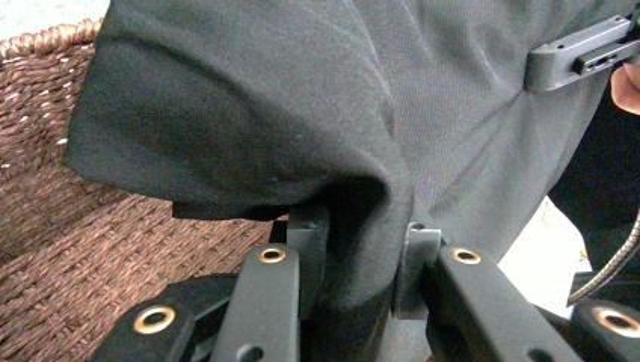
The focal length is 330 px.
Order point <486, 82> and point <148, 115> by distance to the camera: which is closest? -> point <148, 115>
Depth estimate for point <458, 52>, please. -> 0.131 meters
Let me know the depth of the black cloth @ <302, 128>. -> 0.071 meters
Find the depth of point <138, 157>. -> 0.079 meters
Say how far the black cloth @ <302, 128> is from point <50, 344>. -> 0.231 meters
